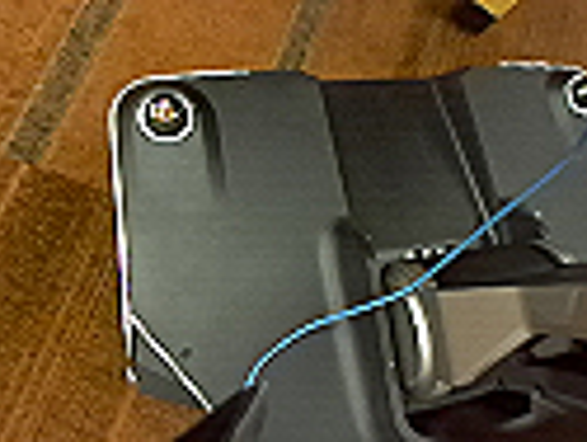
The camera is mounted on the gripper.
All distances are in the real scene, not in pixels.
* **the spot at (410, 58) distance from the spot at (152, 86):** 59.7cm.
* **camera range to the spot at (100, 369):** 66.3cm.
* **the spot at (152, 86) vs the spot at (532, 86) closest:** The spot at (152, 86).
* **the spot at (354, 284) depth (from camera):** 41.8cm.
